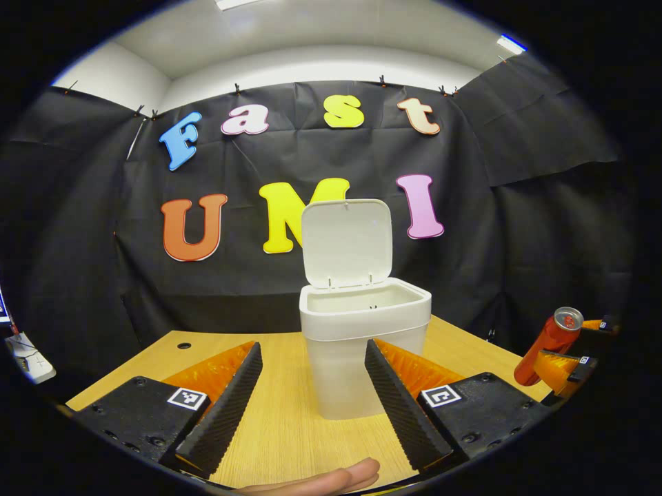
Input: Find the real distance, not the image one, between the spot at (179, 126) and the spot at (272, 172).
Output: 0.578 metres
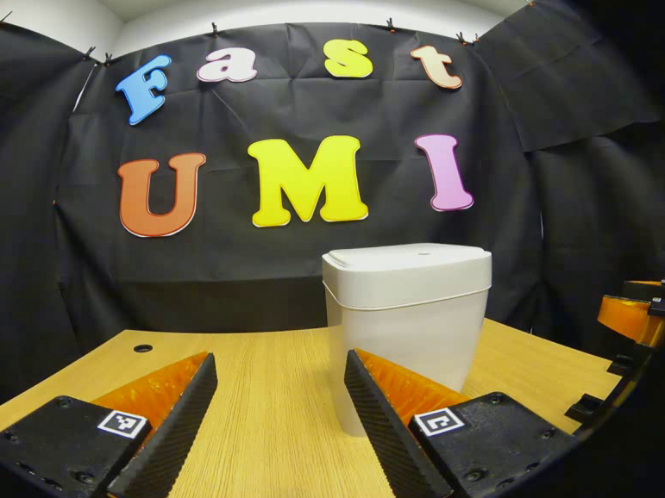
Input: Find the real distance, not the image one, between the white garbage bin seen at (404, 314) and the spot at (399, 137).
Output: 0.757 metres
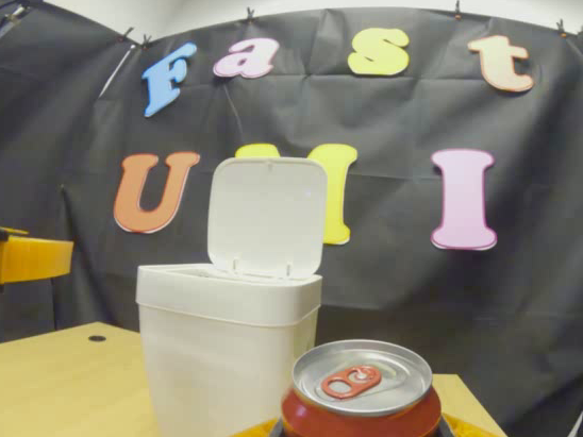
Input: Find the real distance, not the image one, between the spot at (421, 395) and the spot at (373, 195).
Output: 0.808 metres
